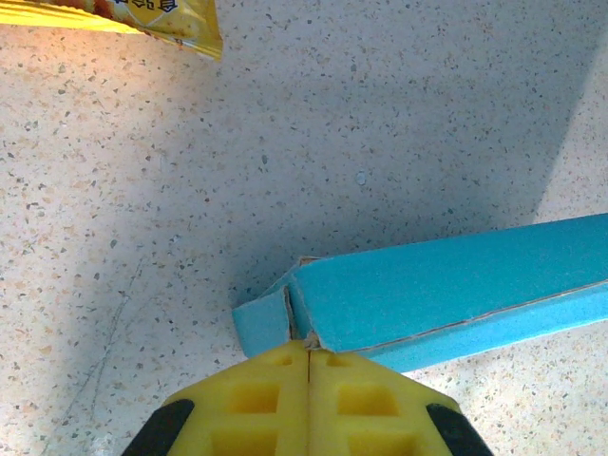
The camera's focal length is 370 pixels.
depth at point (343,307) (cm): 9.9
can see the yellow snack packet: yes
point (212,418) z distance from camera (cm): 5.8
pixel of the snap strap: not in frame
